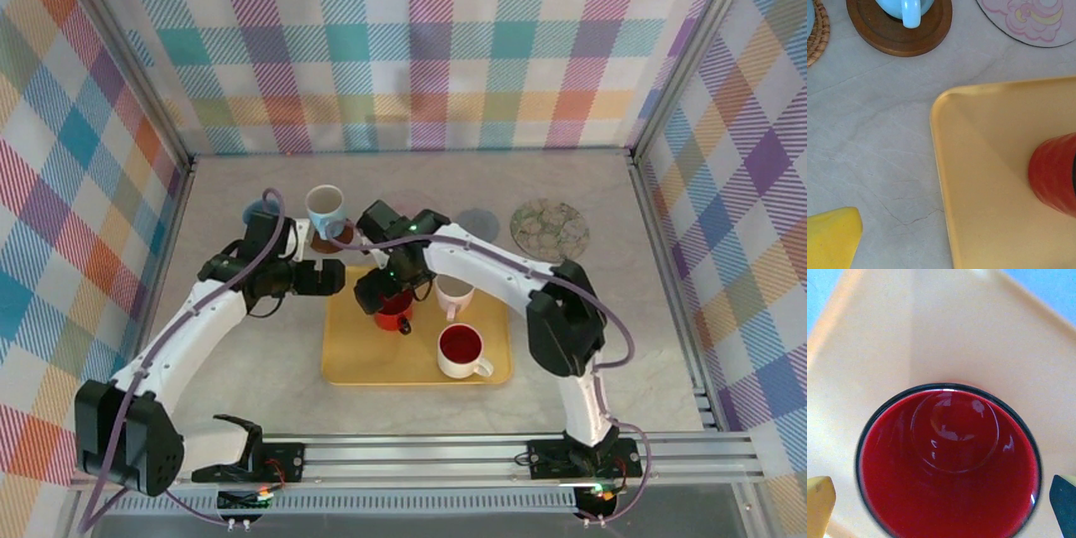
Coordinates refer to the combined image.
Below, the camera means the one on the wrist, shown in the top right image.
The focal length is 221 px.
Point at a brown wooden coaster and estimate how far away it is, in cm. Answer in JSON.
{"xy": [882, 33], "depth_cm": 22.8}
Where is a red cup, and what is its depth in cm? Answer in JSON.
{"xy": [1056, 174], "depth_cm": 19.3}
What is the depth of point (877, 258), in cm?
20.9
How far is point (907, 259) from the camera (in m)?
0.215
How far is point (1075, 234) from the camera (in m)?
0.256
